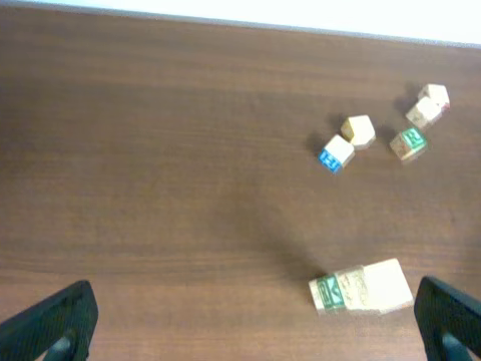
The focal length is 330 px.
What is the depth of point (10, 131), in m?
0.419
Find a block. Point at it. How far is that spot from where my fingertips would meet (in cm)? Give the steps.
Where the fingertips would meet: at (254, 296), depth ≈ 9.5 cm
Block: at (359, 131), depth ≈ 45.0 cm
Ahead = object depth - fingertip depth = 45.0 - 9.5 = 35.5 cm
Right of the fingertips ≈ 14.1 cm
Down from the fingertips ≈ -10.2 cm
Total distance = √(ahead² + right² + down²) = √(35.5² + 14.1² + (-10.2)²) = 39.5 cm
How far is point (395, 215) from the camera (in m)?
0.438
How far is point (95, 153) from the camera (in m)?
0.421
